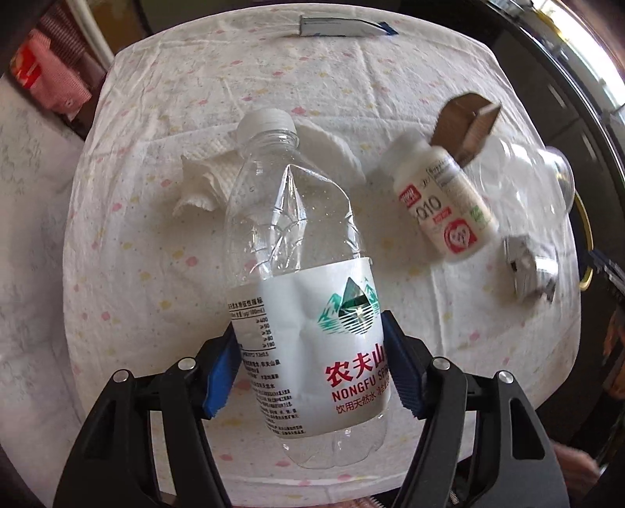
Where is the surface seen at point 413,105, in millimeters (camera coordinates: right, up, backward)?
(95, 140, -174)

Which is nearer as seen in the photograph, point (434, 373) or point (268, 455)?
point (434, 373)

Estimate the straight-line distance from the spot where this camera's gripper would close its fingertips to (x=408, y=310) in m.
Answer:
0.063

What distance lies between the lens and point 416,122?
0.169 m

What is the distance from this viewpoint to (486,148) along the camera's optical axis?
0.565ft

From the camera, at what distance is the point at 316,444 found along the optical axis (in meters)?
0.121

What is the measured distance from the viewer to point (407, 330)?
137mm

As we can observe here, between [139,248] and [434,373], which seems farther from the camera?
[139,248]

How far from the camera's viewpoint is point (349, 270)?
81 millimetres

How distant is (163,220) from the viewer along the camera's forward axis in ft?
0.464

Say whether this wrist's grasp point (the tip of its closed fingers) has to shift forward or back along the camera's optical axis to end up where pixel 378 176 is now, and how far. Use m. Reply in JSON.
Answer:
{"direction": "forward", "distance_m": 0.025}

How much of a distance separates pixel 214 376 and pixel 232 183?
0.092 meters

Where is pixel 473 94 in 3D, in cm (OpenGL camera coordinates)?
(11.5, 11.5, -11.0)

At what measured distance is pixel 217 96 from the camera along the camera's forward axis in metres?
0.164

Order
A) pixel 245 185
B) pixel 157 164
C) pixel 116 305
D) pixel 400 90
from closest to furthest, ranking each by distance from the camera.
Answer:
pixel 245 185, pixel 116 305, pixel 157 164, pixel 400 90

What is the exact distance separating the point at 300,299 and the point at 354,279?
0.065 feet

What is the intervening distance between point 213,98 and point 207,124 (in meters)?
0.034

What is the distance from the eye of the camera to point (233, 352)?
0.090m

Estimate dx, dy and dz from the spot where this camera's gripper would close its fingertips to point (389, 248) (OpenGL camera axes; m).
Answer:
(0.050, 0.041, -0.016)

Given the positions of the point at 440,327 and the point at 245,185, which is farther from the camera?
the point at 440,327

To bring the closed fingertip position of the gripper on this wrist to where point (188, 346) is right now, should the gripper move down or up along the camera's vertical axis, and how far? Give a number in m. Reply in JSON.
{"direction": "down", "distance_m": 0.020}

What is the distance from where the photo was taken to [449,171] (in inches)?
4.33

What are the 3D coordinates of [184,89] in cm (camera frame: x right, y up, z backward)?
(-12.1, 16.2, -16.6)

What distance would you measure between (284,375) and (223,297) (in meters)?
0.073

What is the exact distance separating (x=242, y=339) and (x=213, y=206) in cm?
7.3

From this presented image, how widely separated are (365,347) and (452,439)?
0.155 feet

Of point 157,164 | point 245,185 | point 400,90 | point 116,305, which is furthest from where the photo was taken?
point 400,90
